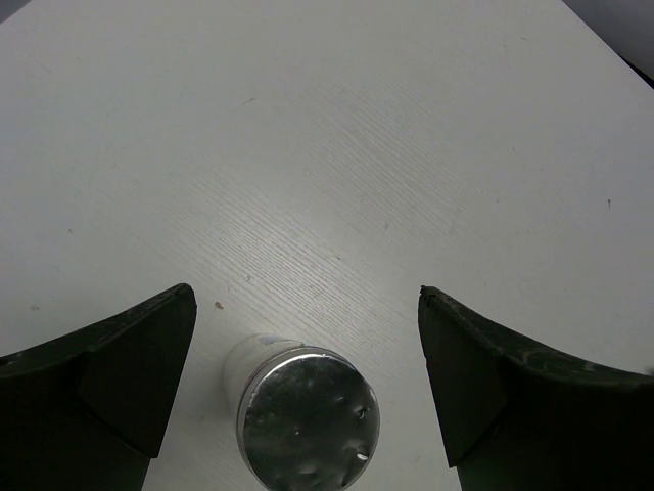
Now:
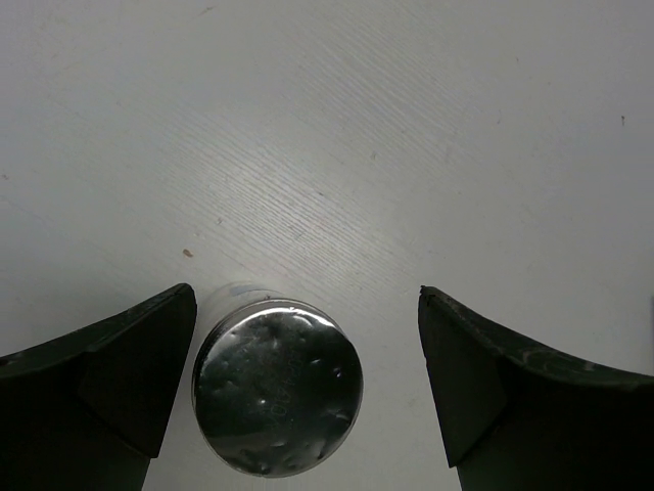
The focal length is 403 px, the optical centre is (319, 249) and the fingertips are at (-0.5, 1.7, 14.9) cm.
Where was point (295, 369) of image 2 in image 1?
[324, 407]
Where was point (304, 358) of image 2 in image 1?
[331, 397]
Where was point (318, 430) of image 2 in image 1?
[341, 461]
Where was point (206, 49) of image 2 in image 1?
[247, 132]
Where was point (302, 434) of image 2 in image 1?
[328, 464]
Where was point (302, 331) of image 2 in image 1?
[332, 374]
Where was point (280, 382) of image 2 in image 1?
[311, 416]
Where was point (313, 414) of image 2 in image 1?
[337, 447]
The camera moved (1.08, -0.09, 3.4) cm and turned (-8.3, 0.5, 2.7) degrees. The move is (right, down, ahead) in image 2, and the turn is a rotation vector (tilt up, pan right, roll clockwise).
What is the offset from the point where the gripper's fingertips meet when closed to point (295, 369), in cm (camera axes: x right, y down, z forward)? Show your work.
Match in image 1: (324, 407)
Lens distortion: small
With the camera's turn undone = (324, 407) rotated by (8.3, -0.5, -2.7) degrees = (326, 343)
Shift in x = 326 - 295 = 31 px
Pixels from centre = 326 - 319 = 7 px
Depth = (focal length * move right - pixels from centre * move ahead) / shift = (403 * 1.08 - 7 * 3.4) / 31 = (435.24 - 23.8) / 31 = 411.44 / 31 = 13.3 cm
Right of the camera = (x - centre x) * depth / focal length = (295 - 319) * 13.3 / 403 = -0.8 cm
Down from the camera = (y - centre y) * depth / focal length = (369 - 249) * 13.3 / 403 = 4.0 cm
From the fingertips = (right, down, depth) - fingertips = (-0.8, 4.0, 13.3) - (-0.5, 1.7, 14.9) = (-0.3, 2.3, -1.6) cm
Between the fingers? maybe
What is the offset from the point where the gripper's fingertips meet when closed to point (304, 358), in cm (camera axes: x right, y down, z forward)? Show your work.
Match in image 1: (331, 397)
Lens distortion: small
With the camera's turn undone = (331, 397) rotated by (8.3, -0.5, -2.7) degrees = (332, 333)
Shift in x = 332 - 304 = 28 px
Pixels from centre = 332 - 319 = 13 px
Depth = (focal length * move right - pixels from centre * move ahead) / shift = (403 * 1.08 - 13 * 3.4) / 28 = (435.24 - 44.2) / 28 = 391.04 / 28 = 14.0 cm
Right of the camera = (x - centre x) * depth / focal length = (304 - 319) * 14.0 / 403 = -0.5 cm
Down from the camera = (y - centre y) * depth / focal length = (358 - 249) * 14.0 / 403 = 3.8 cm
From the fingertips = (right, down, depth) - fingertips = (-0.5, 3.8, 14.0) - (-0.5, 1.7, 14.9) = (0.0, 2.1, -0.9) cm
Between the fingers? yes
